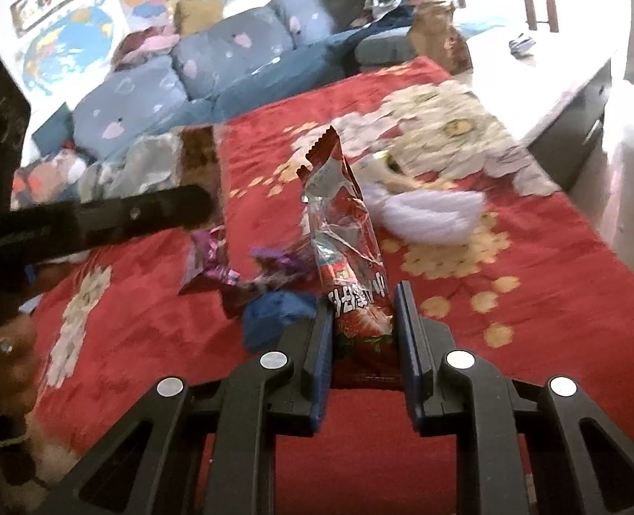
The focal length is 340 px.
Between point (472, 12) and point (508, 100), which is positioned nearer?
point (508, 100)

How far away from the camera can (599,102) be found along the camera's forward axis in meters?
0.845

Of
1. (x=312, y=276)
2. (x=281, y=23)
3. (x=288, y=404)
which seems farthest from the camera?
(x=281, y=23)

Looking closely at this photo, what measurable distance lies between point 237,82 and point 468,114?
2089mm

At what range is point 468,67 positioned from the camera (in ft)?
2.976

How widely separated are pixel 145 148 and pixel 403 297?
0.574 meters

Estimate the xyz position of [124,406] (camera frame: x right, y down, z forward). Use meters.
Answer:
(-0.175, 0.137, 0.247)

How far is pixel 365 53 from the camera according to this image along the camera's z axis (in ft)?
5.916

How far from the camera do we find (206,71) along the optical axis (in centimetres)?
219.9

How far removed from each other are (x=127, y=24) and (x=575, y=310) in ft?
10.436

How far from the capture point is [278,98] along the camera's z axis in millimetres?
1853

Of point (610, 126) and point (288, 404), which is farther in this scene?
point (610, 126)

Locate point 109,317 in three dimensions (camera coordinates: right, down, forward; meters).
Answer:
(-0.257, 0.080, 0.358)

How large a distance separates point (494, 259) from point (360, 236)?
150mm

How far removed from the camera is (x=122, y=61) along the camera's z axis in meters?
2.035

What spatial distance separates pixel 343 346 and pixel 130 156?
0.577 metres

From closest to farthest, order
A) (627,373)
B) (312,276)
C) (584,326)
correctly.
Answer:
(627,373)
(584,326)
(312,276)

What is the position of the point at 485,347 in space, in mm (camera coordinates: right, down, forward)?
(99, 57, 181)

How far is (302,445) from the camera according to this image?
182mm

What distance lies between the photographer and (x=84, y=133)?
1.982 m

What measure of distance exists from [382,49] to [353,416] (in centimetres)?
200.0

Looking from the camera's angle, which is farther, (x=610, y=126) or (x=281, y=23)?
(x=281, y=23)

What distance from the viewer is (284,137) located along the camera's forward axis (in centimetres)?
54.5
